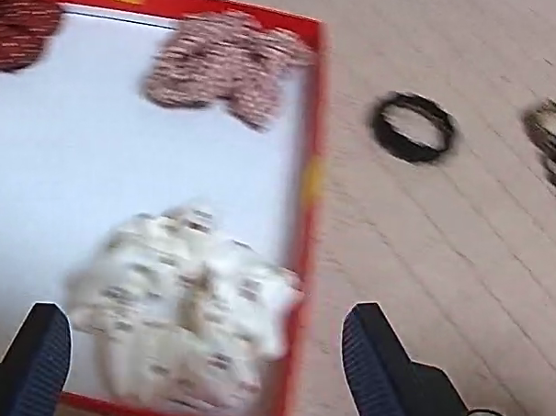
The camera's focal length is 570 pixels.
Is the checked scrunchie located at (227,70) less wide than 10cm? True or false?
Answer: True.
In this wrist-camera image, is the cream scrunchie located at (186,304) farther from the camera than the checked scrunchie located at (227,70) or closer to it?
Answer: closer
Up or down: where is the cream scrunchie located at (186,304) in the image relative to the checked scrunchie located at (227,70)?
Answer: down
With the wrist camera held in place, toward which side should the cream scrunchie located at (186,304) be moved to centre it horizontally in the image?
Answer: right
